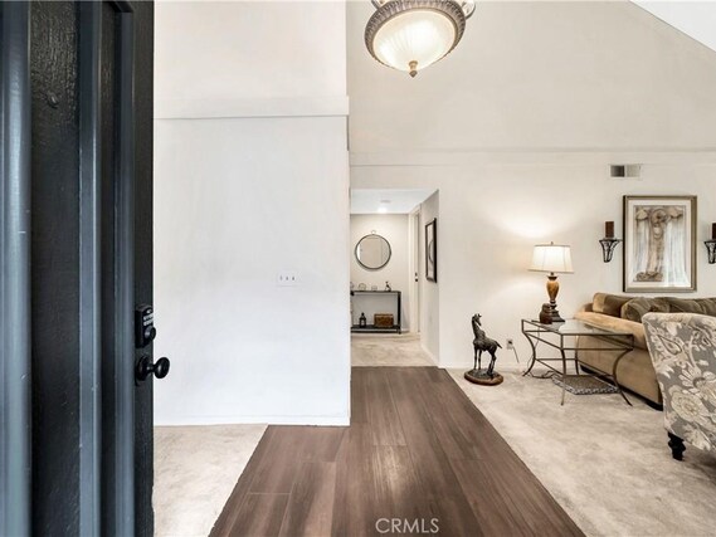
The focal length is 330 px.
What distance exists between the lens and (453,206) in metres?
4.06

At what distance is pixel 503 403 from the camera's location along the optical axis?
119 inches

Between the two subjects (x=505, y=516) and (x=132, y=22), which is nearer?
(x=132, y=22)

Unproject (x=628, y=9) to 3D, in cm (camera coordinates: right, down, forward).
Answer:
(310, -298, 385)

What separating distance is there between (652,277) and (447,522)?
4113mm

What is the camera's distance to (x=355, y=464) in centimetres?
206

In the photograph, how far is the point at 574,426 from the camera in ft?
8.46

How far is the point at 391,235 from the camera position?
20.6 ft

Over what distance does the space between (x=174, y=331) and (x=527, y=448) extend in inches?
107

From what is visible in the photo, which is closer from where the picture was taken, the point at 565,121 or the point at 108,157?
the point at 108,157

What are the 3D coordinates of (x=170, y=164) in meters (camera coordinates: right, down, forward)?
(-1.46, -0.81, 2.53)

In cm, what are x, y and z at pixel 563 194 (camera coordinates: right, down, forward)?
(248, -90, 404)

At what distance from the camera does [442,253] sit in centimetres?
407

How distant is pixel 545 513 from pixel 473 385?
5.84 ft

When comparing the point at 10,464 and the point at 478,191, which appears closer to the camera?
the point at 10,464

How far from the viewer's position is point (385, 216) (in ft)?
20.5

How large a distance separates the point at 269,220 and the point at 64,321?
2.09 meters

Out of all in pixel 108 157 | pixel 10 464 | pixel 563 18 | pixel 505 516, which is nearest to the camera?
pixel 10 464

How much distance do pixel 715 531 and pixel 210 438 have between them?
113 inches

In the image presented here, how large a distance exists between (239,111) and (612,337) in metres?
3.80

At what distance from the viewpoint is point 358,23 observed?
379 cm

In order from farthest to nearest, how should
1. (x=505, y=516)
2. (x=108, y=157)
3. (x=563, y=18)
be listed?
(x=563, y=18) → (x=505, y=516) → (x=108, y=157)

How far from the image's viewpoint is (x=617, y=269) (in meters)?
4.05
